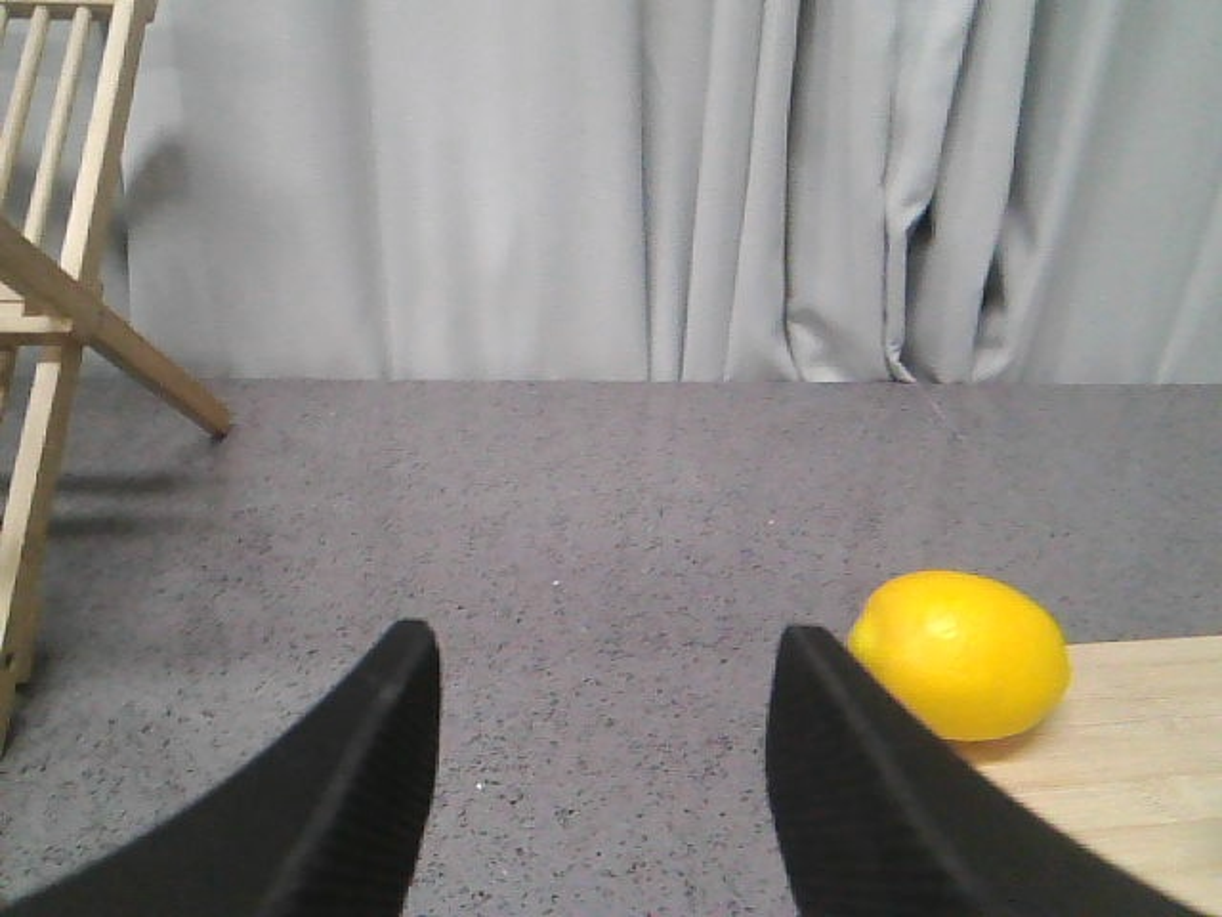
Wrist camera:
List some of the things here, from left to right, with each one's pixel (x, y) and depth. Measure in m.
wooden rack: [58, 306], 0.402 m
gray curtain: [661, 190], 0.668 m
yellow lemon: [972, 658], 0.347 m
light wooden board: [1129, 765], 0.372 m

